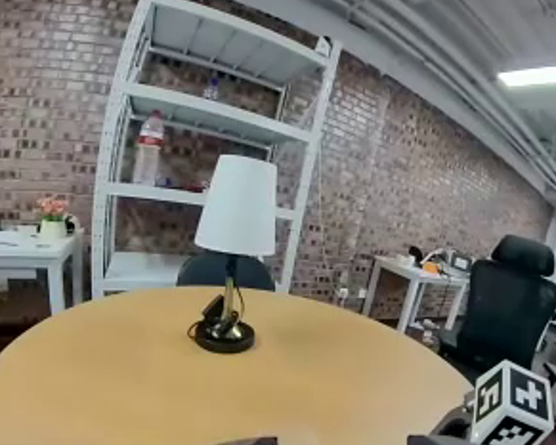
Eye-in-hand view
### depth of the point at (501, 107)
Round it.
Roughly 251 cm.

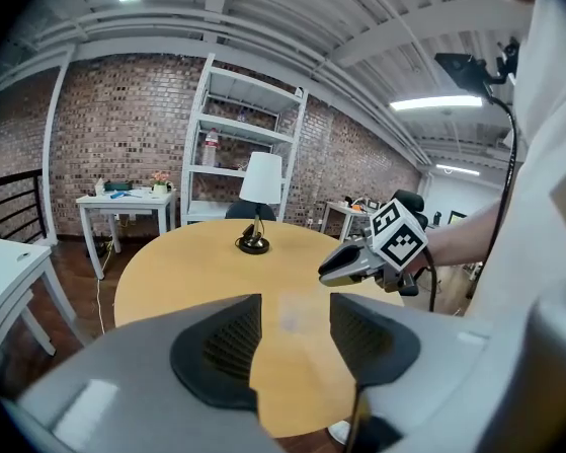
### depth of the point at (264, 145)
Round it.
Roughly 188 cm.

